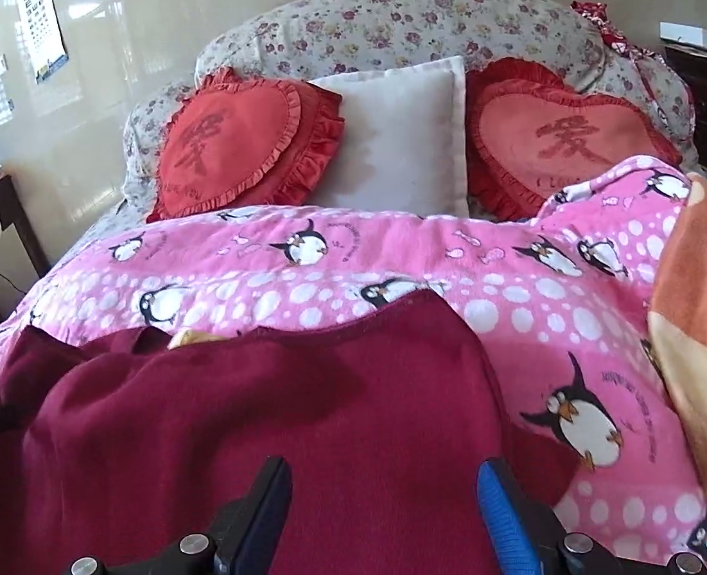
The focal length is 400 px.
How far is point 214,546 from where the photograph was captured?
0.066 m

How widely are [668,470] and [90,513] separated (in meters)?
0.284

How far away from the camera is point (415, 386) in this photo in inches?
6.80

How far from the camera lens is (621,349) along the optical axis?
0.606ft

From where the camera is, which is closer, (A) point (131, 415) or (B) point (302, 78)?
(A) point (131, 415)

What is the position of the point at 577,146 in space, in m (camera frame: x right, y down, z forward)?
(0.362, -0.254, 0.561)

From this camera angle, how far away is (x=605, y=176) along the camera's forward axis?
13.64 inches

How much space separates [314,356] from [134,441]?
98 millimetres

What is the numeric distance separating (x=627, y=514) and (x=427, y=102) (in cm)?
65.4

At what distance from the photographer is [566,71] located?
0.645 metres

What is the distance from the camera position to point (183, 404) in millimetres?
166

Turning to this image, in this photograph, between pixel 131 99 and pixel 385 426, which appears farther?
pixel 131 99

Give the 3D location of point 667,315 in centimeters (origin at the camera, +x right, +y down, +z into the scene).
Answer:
(22.6, 0.8, 22.2)

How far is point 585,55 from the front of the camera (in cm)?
62.6

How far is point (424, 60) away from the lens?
0.682 m

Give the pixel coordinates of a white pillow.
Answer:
(401, 134)

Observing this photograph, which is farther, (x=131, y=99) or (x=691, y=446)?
(x=131, y=99)

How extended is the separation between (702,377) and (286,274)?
0.309m
